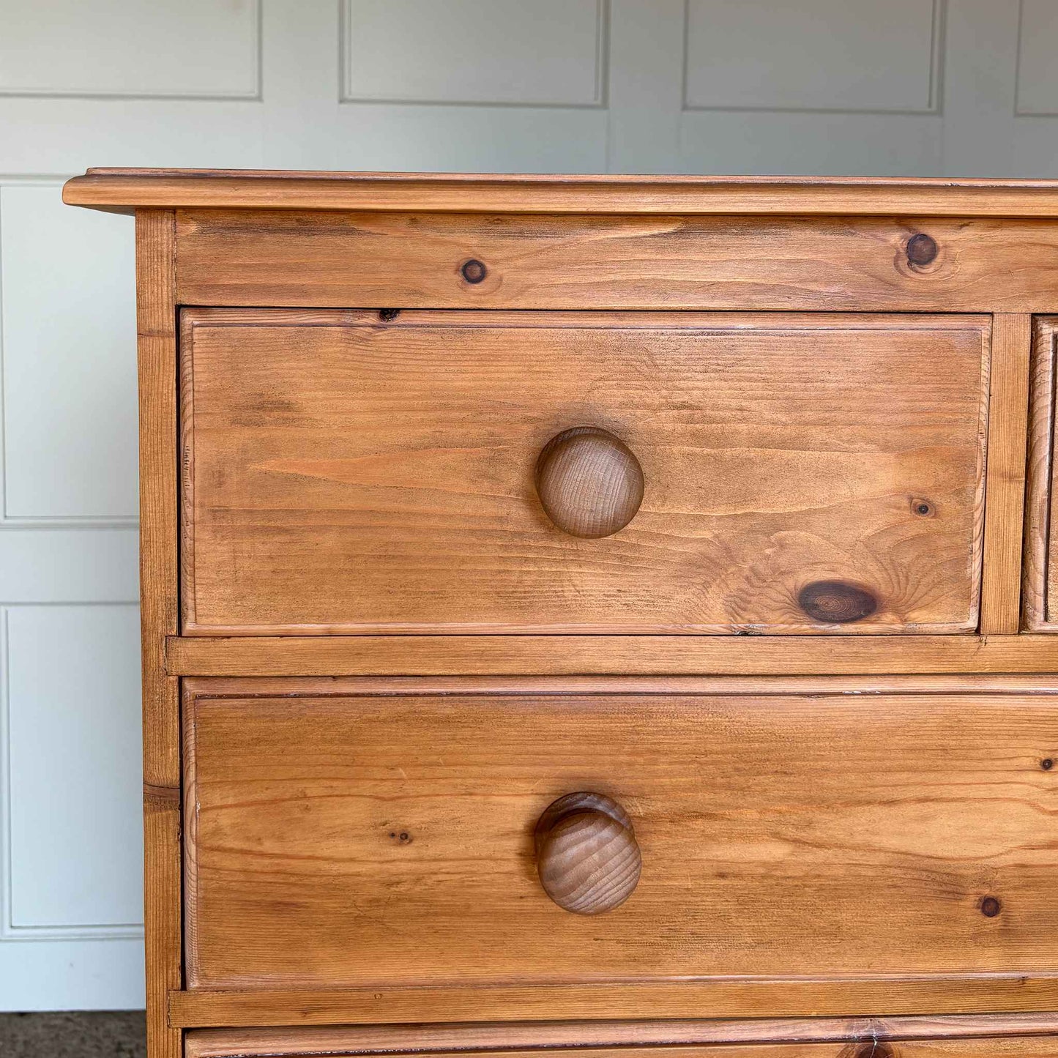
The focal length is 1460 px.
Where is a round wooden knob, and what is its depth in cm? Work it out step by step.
Position in the image: (587, 854)
Edge pixels: (575, 794), (599, 913)
Apparent size = sqrt((599 - 575)^2 + (913 - 794)^2) = 121 px
Physical size: about 5.6 cm
Distance from the camera = focal length * physical size / apparent size = 1460 * 5.6 / 121 = 67.6 cm
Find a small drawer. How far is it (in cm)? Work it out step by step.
Position in the image: (581, 474)
Edge pixels: (187, 474), (981, 468)
Apparent size = sqrt((981 - 187)^2 + (474 - 468)^2) = 794 px
Physical size: about 37.7 cm
Distance from the camera = focal length * physical size / apparent size = 1460 * 37.7 / 794 = 69.3 cm
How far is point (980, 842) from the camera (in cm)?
71.8
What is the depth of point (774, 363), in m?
0.693
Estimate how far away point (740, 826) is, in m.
0.712
